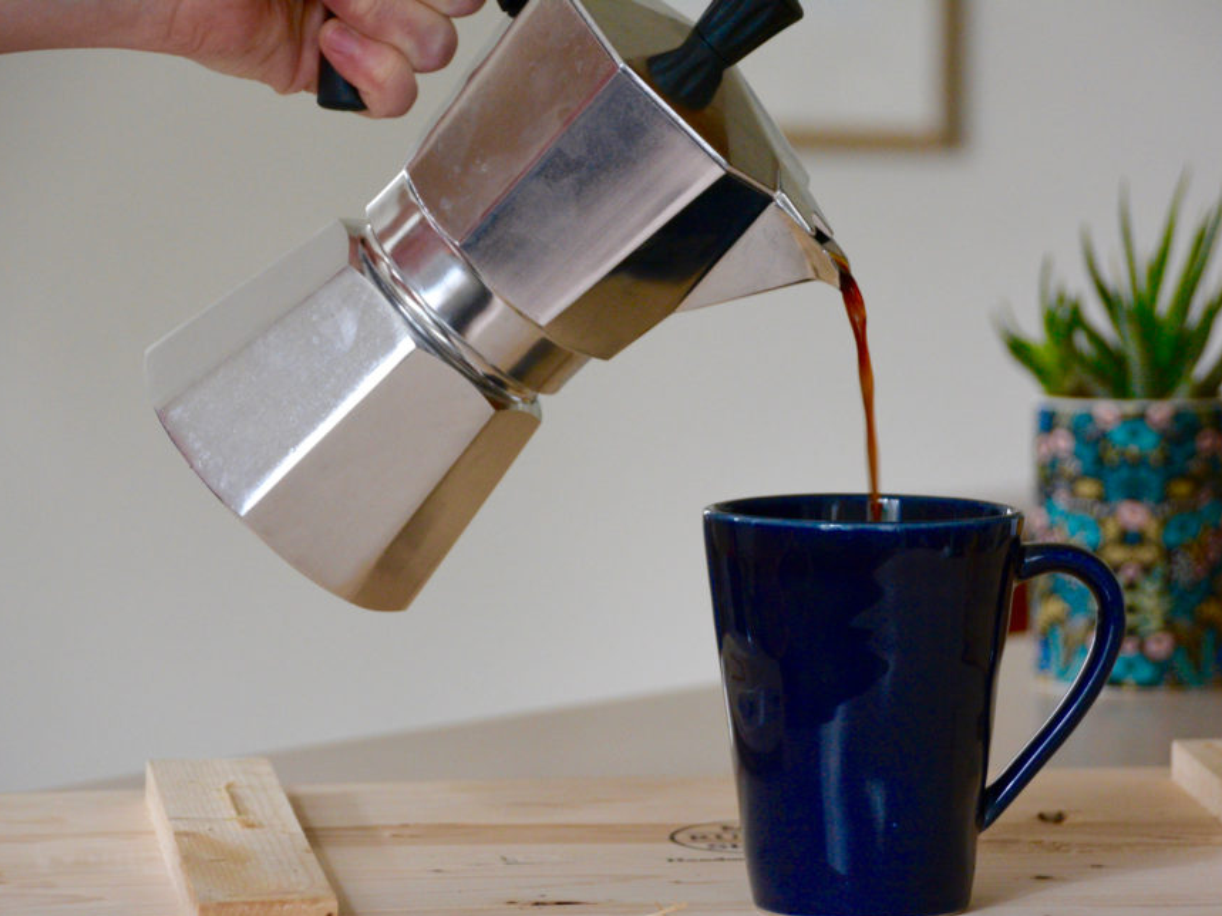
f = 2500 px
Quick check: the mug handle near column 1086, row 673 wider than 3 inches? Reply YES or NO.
NO.
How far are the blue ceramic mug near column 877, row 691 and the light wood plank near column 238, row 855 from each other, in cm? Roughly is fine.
18 centimetres.
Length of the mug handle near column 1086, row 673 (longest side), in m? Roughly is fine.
0.08 metres.
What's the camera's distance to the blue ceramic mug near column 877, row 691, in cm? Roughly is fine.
65 centimetres.
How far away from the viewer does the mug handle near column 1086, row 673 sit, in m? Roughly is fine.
0.68 metres.
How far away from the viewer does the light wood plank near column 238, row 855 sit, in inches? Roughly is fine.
27 inches.
